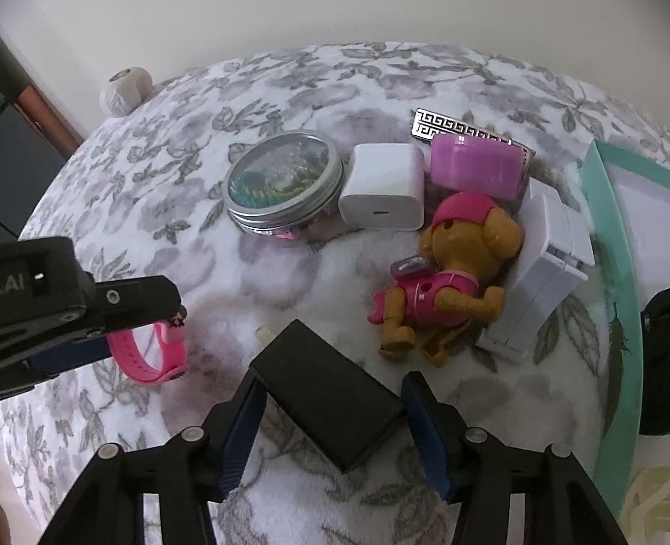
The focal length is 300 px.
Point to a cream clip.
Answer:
(655, 501)

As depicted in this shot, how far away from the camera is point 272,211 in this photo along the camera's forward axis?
14.1 cm

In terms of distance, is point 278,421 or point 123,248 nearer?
point 278,421

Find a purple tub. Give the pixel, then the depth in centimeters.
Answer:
[476,166], 12.3 centimeters

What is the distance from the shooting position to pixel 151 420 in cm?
13.6

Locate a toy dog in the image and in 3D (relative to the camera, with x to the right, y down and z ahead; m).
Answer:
(453, 275), at (0.045, 0.001, 0.110)

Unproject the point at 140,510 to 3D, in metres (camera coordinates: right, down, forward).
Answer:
(-0.054, 0.065, 0.051)

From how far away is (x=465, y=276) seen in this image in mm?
109

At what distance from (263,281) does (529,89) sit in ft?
0.93

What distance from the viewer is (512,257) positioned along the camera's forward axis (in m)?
0.11

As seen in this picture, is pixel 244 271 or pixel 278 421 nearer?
pixel 278 421

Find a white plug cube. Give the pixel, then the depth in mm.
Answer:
(382,186), 140 mm

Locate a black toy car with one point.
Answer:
[665,358]

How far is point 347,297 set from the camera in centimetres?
14.5

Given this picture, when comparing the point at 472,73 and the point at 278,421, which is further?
the point at 472,73

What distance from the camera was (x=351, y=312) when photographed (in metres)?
0.14

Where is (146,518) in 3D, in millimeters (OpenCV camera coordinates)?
(-111, 141, 106)

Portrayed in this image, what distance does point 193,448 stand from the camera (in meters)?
0.07

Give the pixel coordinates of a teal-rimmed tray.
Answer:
(621, 265)

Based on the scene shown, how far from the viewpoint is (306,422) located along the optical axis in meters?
0.09

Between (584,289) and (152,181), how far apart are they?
1.157 ft

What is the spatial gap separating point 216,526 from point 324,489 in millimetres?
64

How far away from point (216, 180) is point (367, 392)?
0.20m
